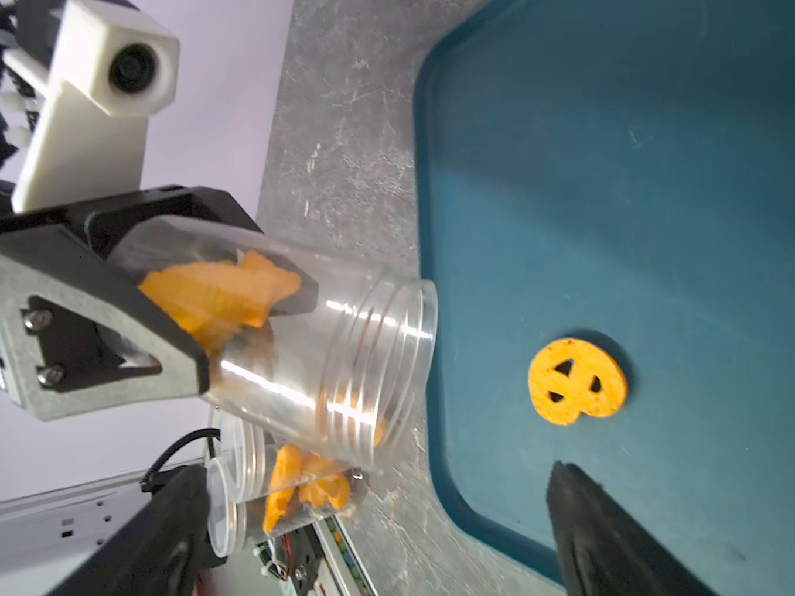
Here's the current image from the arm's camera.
measured fingertip distance to the teal tray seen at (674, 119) (metres): 0.19
